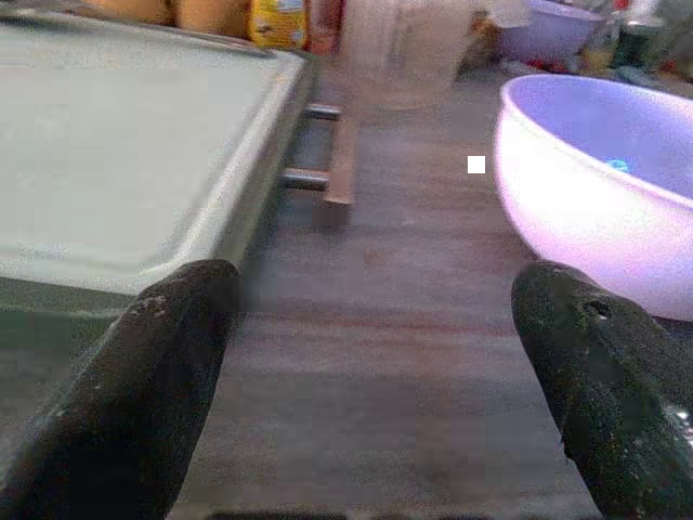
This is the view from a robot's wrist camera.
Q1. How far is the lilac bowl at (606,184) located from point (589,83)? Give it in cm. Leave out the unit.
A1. 12.1

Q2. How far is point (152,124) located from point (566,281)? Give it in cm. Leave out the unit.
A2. 17.7

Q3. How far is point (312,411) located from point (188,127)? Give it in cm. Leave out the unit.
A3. 13.9

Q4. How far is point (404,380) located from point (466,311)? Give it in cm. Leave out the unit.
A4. 4.0

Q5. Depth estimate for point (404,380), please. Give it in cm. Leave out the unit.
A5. 12.7

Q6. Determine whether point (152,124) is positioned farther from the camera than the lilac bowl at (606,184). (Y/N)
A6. Y

